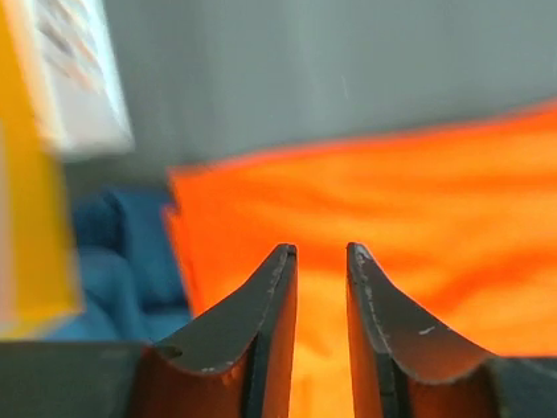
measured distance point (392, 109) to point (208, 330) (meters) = 0.193
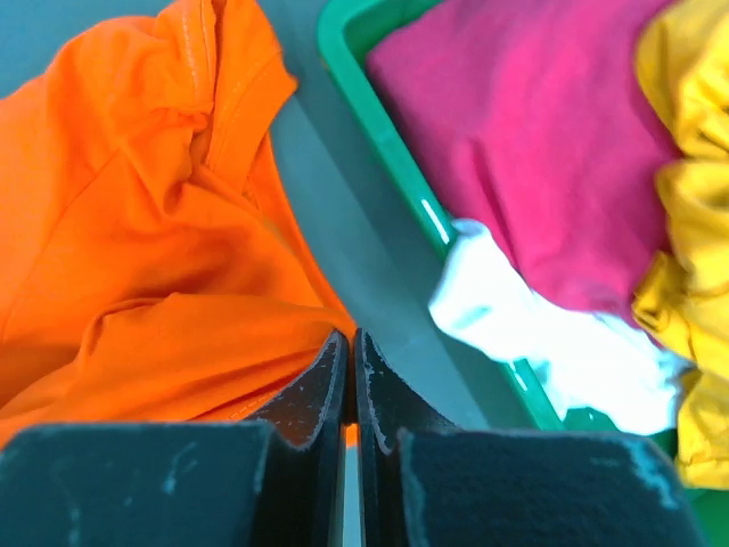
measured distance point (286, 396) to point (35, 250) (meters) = 0.204
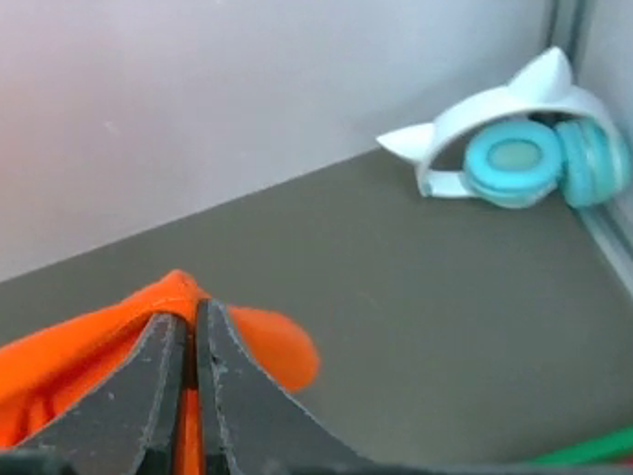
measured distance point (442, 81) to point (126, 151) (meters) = 0.320
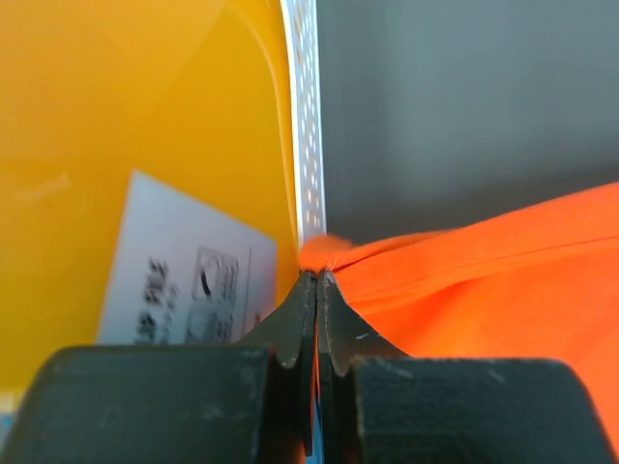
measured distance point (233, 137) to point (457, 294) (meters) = 0.126
